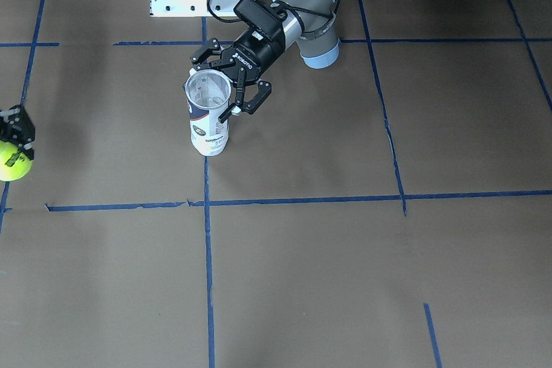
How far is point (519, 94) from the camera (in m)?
0.973
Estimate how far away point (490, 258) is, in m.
0.814
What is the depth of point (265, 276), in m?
0.782
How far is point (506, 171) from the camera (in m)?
0.891
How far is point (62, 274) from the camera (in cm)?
76.9
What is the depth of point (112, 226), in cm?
80.7
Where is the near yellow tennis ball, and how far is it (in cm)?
(4, 161), 66.0 cm
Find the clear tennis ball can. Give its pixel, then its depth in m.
(208, 92), 0.772 m
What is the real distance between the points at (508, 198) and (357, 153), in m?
0.325
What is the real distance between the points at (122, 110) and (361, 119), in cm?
52.9
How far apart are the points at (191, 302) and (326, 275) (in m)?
0.255
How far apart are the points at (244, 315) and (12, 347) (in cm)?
40.3
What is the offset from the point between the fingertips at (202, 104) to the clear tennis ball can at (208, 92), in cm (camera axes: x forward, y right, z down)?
5.4, 0.6, -3.0
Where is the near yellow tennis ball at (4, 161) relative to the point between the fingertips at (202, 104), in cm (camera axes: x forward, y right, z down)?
-5.9, -30.9, 9.6
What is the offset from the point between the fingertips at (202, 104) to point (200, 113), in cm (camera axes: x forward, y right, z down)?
-1.1, -0.3, 1.6
